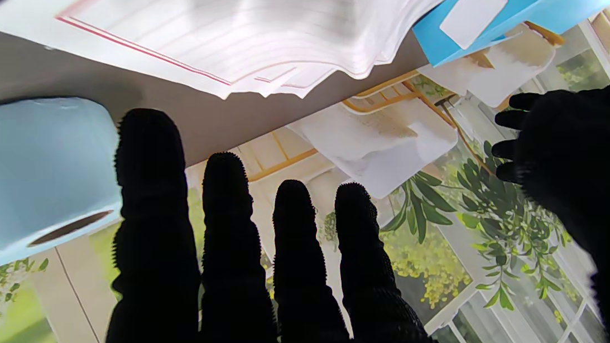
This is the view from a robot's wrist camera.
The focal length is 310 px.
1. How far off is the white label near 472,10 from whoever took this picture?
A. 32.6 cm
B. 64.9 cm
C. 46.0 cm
A. 32.6 cm
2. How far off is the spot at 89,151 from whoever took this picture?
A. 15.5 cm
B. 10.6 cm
A. 15.5 cm
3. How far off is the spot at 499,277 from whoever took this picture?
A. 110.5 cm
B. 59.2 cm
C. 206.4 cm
B. 59.2 cm
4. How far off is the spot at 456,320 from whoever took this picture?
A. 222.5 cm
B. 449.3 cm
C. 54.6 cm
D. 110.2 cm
C. 54.6 cm
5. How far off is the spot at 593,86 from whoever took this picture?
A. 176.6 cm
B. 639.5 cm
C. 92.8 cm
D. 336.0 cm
C. 92.8 cm
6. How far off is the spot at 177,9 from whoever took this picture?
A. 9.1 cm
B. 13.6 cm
B. 13.6 cm
